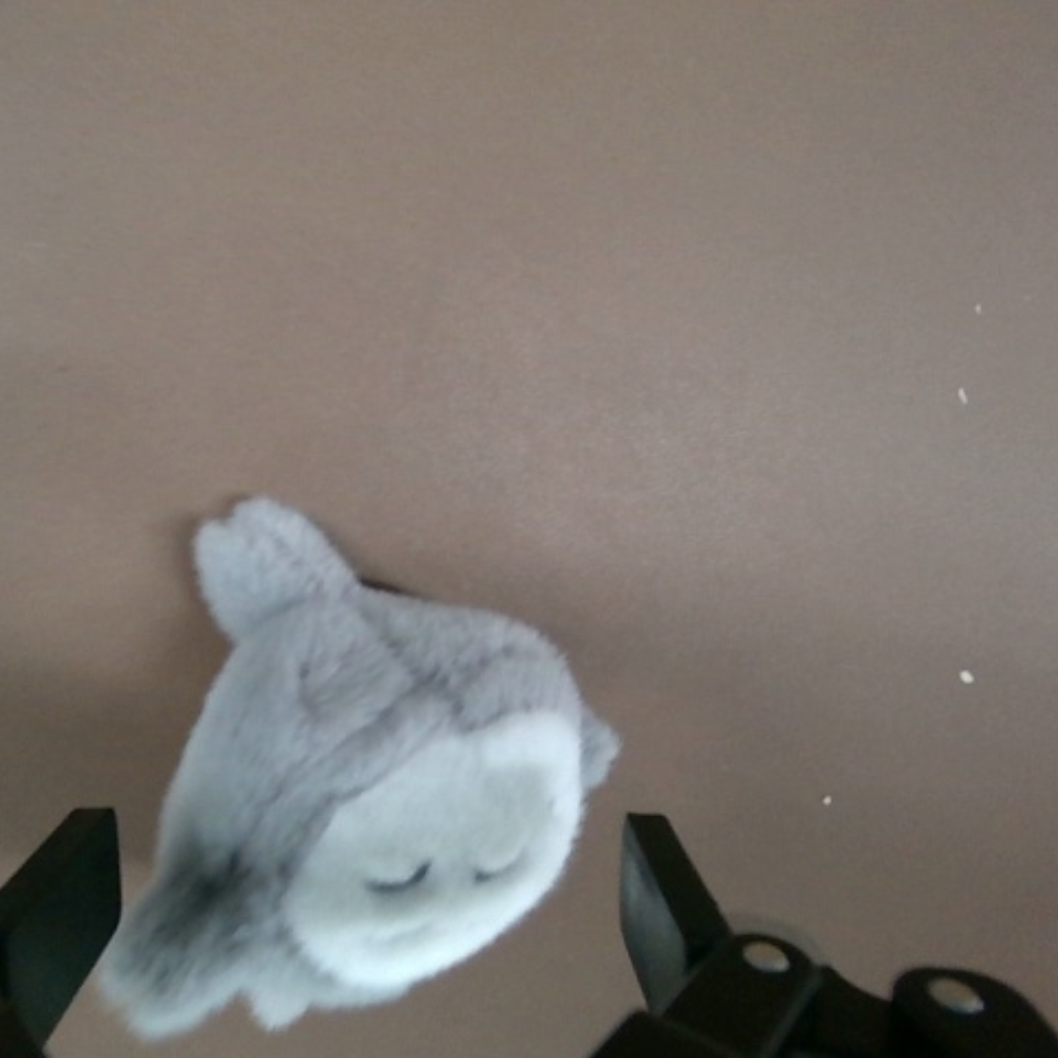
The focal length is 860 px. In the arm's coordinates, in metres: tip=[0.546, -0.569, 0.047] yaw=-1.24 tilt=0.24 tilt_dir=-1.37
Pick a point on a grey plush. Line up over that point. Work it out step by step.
Grey plush: at (373, 794)
Going straight down, the gripper lands at: (369, 861)
Gap right in the image ≈ 0.000 m
Gap up in the image ≈ 0.015 m
Image right, in the arm's axes = (cos(yaw), sin(yaw)) = (cos(-1.24), sin(-1.24)) = (0.325, -0.946)
Image up, in the arm's axes = (-sin(yaw), cos(yaw)) = (0.946, 0.325)
Move = gap right · image right + gap up · image up = 0.000 · (0.325, -0.946) + 0.015 · (0.946, 0.325) = (0.014, 0.005) m
Goal = tip + move = (0.546, -0.569) + (0.014, 0.005) = (0.560, -0.564) m
Length of the move = √(0.014² + 0.005²) = 0.015 m
Already lined up (within 0.02 m)? 0.015 < 0.02, so yes
